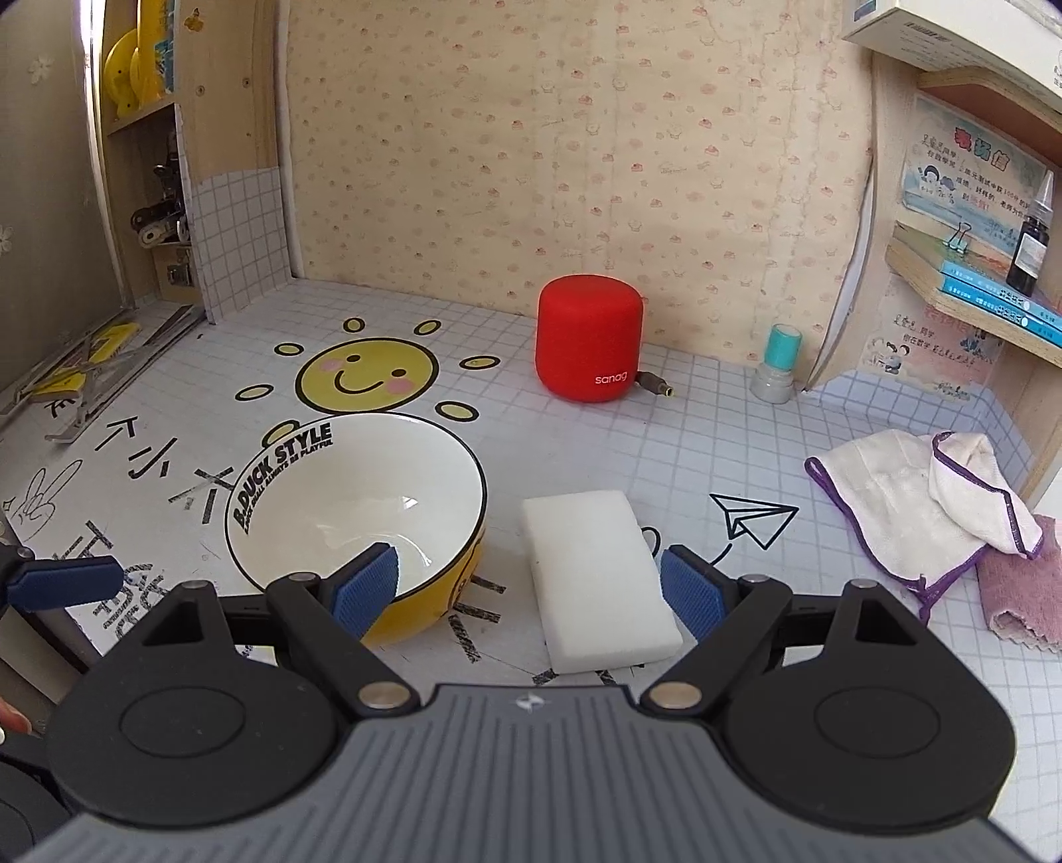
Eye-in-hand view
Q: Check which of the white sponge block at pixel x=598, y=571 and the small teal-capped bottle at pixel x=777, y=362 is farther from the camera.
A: The small teal-capped bottle.
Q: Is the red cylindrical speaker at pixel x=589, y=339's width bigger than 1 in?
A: Yes.
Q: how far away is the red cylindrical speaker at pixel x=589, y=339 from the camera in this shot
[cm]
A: Around 33.7 cm.
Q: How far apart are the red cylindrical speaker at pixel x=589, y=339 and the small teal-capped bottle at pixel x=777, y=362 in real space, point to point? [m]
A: Around 0.169 m.
